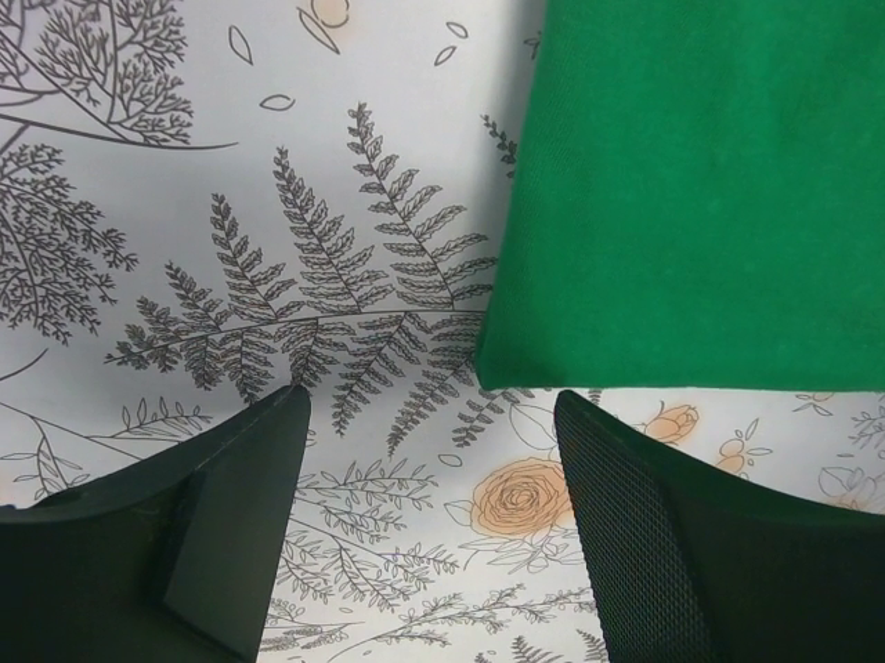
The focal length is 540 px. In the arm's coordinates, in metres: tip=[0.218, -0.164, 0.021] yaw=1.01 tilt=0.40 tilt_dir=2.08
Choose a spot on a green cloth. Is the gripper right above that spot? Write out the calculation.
Green cloth: pixel (696, 234)
Going straight down, the gripper lands at: (420, 382)
Offset right in the image ≈ 0.067 m
Offset up in the image ≈ 0.046 m
Image right, in the arm's axes = (cos(yaw), sin(yaw)) = (cos(1.01), sin(1.01)) = (0.532, 0.847)
Image up, in the arm's axes = (-sin(yaw), cos(yaw)) = (-0.847, 0.532)
Move = offset right × image right + offset up × image up = 0.067 × (0.532, 0.847) + 0.046 × (-0.847, 0.532) = (-0.003, 0.081) m
New position = tip + move = (0.218, -0.164) + (-0.003, 0.081) = (0.215, -0.083) m
Distance to move = √((-0.003)² + 0.081²) = 0.081 m
Lined up (within 0.02 m)? 0.081 ≥ 0.02, so no
